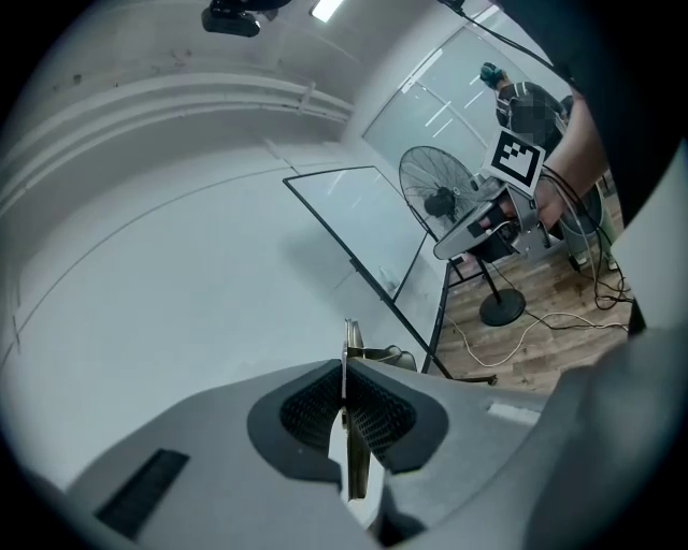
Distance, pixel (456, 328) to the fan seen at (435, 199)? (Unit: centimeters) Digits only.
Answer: 121.0
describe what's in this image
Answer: Fisheye wrist view of a gripper with dark textured pads holding a thin metallic item in a white-walled room, with a whiteboard, a black standing fan, a hand on a second device bearing a square marker, and a person in the background.
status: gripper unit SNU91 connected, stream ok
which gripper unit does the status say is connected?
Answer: SNU91
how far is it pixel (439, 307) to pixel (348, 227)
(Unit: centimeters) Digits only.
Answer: 149.2
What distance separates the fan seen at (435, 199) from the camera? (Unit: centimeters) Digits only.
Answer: 99.7
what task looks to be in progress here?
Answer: holding a thin metallic item in the gripper
